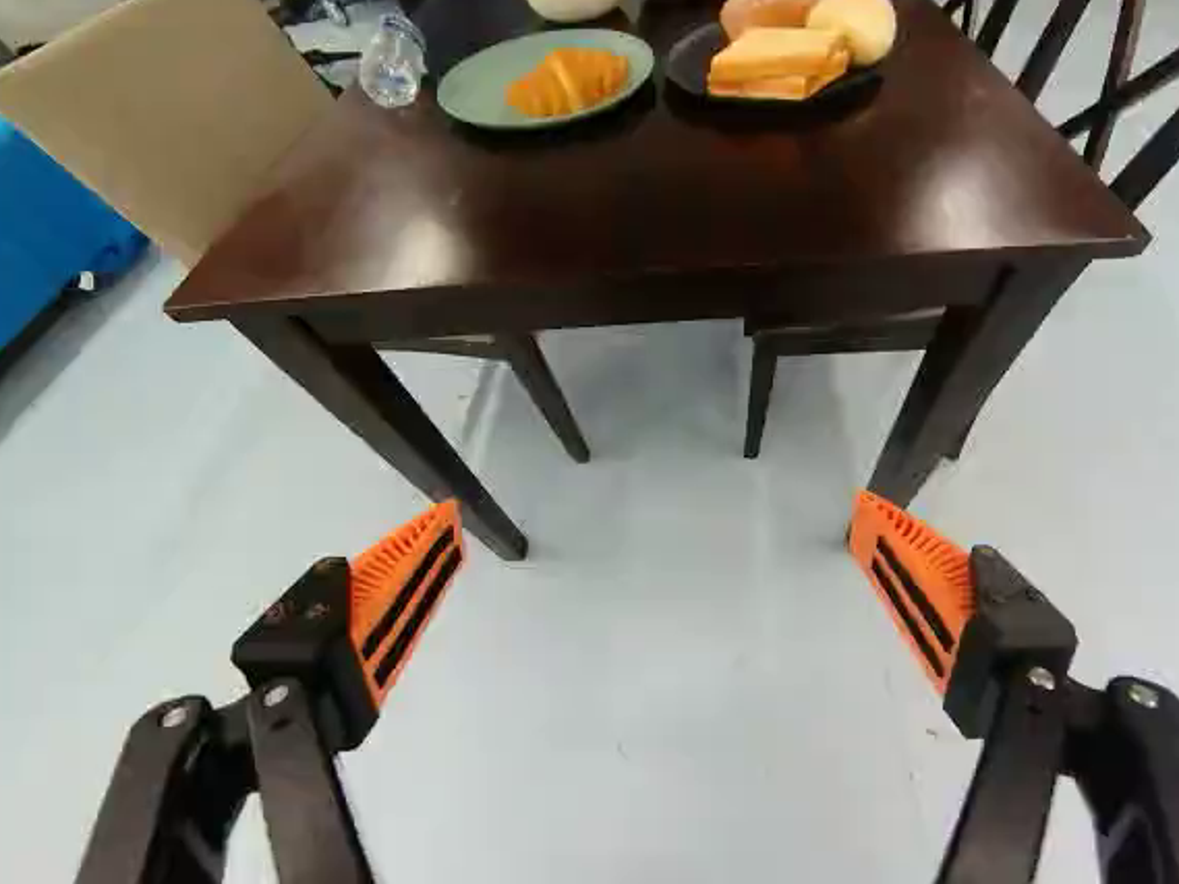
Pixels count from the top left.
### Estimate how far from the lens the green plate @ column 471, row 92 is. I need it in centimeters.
Roughly 58.7 cm

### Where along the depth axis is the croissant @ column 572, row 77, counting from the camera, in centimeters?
Roughly 52.2 cm

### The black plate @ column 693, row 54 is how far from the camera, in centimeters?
Roughly 59.3 cm

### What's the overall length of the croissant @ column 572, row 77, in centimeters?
Roughly 13.8 cm

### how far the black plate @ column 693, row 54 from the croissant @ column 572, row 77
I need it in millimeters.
Roughly 167 mm

